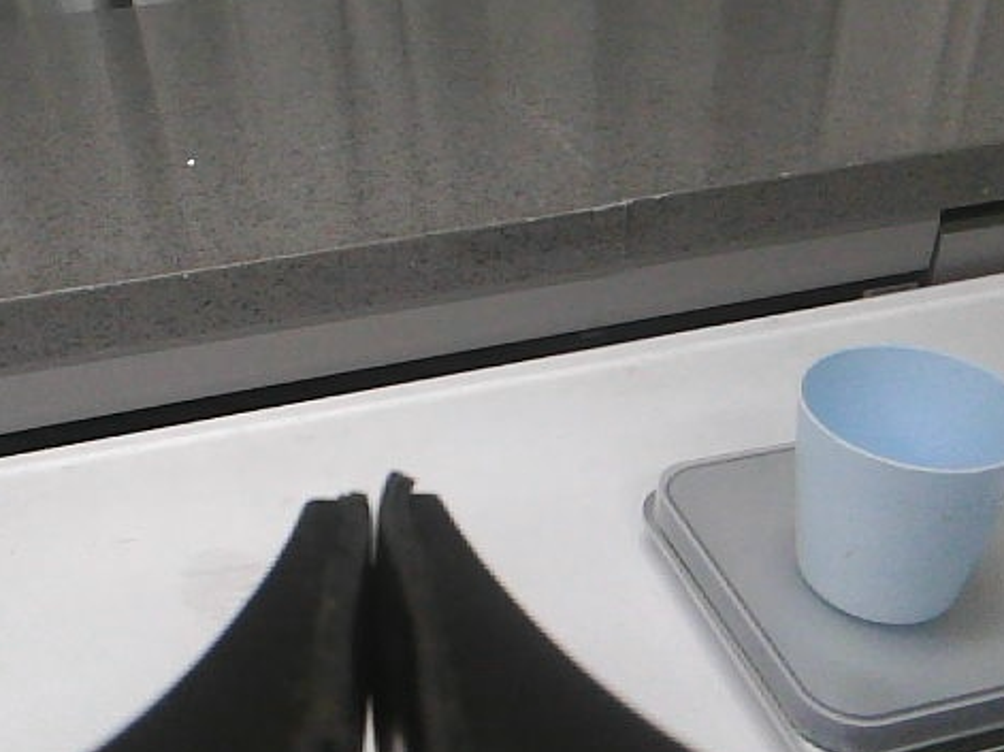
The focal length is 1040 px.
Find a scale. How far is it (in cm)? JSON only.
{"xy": [915, 727], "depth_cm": 35.9}
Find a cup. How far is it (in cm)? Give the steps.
Pixel: (911, 435)
Edges: (905, 622), (919, 349)
Size in the image = √((919 - 905)² + (622 - 349)²) = 273 px
Actual size ≈ 9.9 cm
Distance from the camera = focal length × actual size / size in the image = 1040 × 9.9 / 273 = 37.7 cm
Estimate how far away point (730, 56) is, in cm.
79.1
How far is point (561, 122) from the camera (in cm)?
69.5
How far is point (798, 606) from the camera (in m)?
0.398
